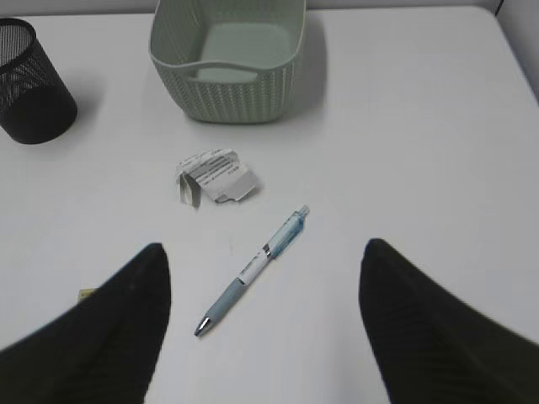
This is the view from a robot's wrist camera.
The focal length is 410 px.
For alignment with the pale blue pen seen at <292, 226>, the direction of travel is right.
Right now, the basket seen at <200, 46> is 44.9 centimeters from the gripper tips.
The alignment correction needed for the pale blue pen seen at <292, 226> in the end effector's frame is 2.6 centimeters to the right and 10.9 centimeters down.
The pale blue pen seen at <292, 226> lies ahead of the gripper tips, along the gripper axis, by 21.7 centimeters.
